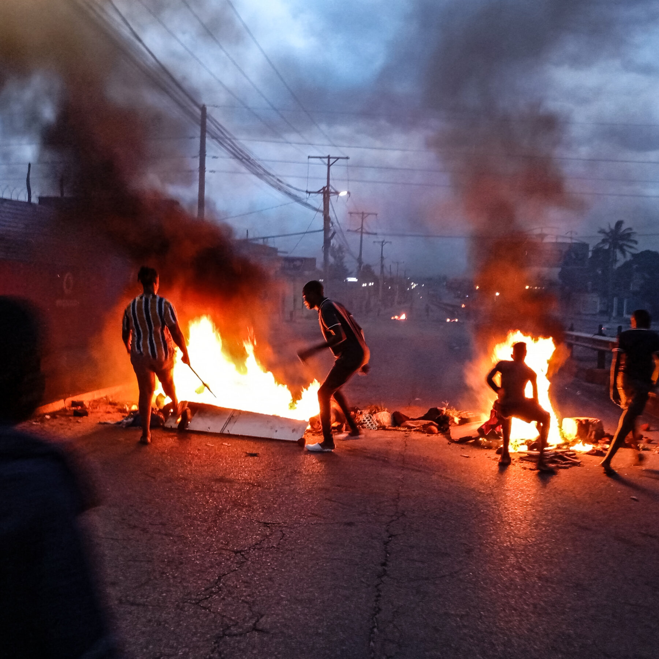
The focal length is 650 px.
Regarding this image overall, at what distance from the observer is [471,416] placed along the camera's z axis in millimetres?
8641

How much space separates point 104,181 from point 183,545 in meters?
11.3

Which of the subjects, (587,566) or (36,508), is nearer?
(587,566)

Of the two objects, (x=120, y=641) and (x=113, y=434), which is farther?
(x=113, y=434)

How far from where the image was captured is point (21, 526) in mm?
4250

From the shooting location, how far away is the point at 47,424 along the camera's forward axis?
24.5 ft

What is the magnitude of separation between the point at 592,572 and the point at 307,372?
37.0ft

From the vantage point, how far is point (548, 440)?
7227 millimetres

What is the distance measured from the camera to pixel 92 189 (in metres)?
14.0

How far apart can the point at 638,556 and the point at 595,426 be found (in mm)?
3496

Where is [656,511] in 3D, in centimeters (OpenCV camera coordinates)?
(248, 138, 492)

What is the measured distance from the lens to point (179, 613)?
3.14m

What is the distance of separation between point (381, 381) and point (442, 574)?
10.0 meters

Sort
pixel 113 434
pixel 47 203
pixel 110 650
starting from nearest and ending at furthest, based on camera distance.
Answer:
pixel 110 650 → pixel 113 434 → pixel 47 203

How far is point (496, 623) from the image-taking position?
10.3 ft

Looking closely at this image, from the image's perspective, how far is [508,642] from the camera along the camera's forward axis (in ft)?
9.73

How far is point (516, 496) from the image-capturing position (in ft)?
17.2

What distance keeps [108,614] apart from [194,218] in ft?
45.1

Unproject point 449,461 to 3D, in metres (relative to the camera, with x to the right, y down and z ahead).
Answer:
(1.19, 1.30, 6.45)

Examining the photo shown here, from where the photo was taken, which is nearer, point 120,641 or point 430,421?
point 120,641

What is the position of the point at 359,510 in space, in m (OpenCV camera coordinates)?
(0.22, 1.32, 4.75)

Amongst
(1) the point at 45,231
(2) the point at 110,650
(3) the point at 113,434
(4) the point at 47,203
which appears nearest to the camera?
(2) the point at 110,650

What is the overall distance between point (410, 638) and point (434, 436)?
482 centimetres
